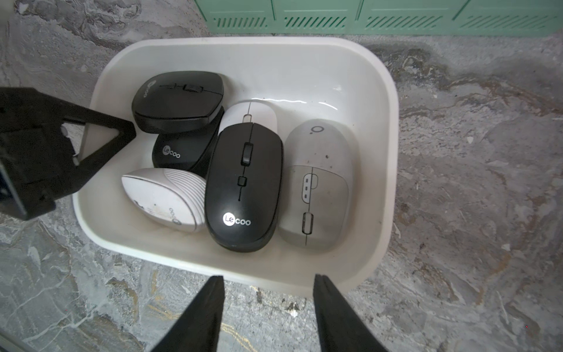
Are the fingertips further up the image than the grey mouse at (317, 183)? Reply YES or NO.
NO.
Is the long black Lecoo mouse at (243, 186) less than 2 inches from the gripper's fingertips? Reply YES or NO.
NO.
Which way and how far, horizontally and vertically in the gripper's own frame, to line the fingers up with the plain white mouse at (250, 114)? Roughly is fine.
Shift 1 inch left and 2 inches up.
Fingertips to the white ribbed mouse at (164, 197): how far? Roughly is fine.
I'd put it at 5 inches.
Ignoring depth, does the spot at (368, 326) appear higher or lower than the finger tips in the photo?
The spot at (368, 326) is lower in the photo.
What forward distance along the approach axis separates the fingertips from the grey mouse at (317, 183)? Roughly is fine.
3 inches or so.
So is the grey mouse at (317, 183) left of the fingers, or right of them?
Pretty sure it's right.
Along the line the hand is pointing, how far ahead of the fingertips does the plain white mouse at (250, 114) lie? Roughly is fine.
Approx. 5 inches.
